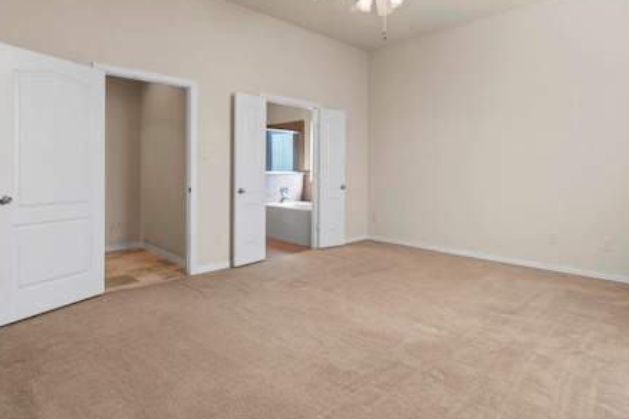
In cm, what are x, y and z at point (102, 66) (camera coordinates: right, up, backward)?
(-193, 134, -374)

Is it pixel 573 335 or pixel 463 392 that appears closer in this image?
pixel 463 392

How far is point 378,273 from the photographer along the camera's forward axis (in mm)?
4498

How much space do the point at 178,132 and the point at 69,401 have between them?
140 inches

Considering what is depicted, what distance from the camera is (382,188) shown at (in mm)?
6313

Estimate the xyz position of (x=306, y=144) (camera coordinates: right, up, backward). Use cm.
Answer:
(-13, 136, -803)

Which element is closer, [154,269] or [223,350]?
[223,350]

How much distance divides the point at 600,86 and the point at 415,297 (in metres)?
3.03

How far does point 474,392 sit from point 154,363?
6.04ft

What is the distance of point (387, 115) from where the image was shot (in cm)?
614

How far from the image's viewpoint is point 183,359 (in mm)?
2606

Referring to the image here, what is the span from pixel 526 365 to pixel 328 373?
119cm

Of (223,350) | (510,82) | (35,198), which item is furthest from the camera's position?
(510,82)

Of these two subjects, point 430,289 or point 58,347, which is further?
point 430,289

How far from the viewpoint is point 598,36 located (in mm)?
3848

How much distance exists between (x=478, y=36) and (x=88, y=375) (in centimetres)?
526

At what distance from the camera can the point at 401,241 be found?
20.0ft

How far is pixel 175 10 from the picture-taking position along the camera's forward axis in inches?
165

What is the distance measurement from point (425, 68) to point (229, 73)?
2822 mm

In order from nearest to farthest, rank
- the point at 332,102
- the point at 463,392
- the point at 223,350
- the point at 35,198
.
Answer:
1. the point at 463,392
2. the point at 223,350
3. the point at 35,198
4. the point at 332,102

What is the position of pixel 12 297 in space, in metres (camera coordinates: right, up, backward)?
(-2.19, -0.62, -3.20)

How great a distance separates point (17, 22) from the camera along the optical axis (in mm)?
3308

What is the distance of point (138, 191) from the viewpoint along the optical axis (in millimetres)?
6177
